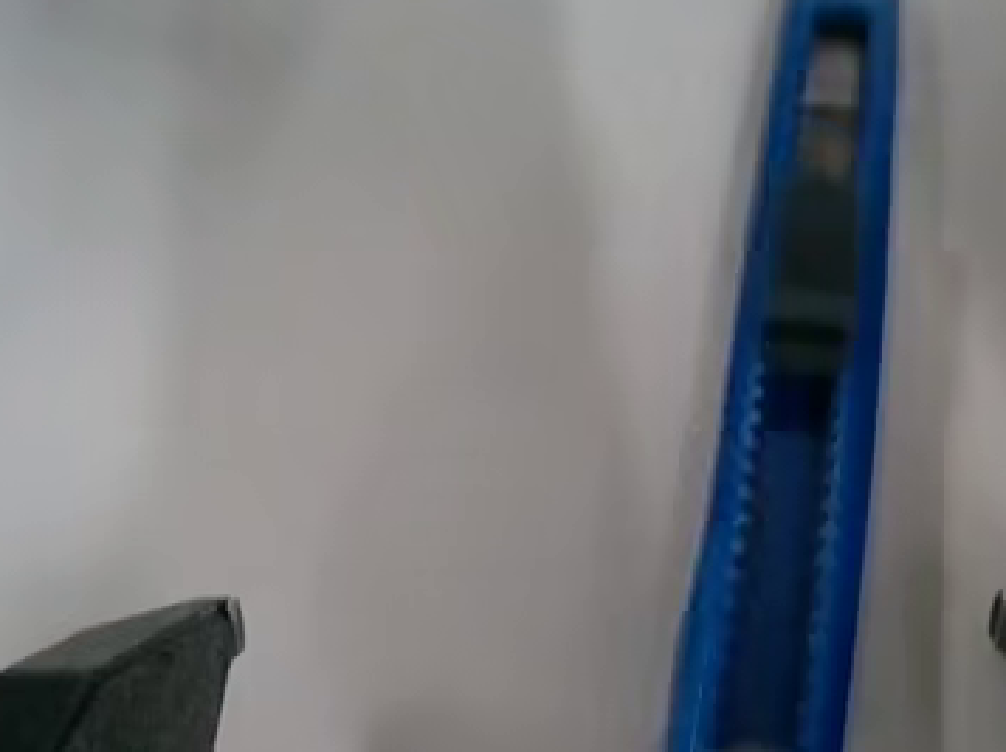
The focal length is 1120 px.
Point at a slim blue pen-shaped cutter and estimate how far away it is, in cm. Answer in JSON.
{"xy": [753, 750], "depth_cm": 10.5}
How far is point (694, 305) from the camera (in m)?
0.13
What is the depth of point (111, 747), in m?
0.07
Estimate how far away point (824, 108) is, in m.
0.13
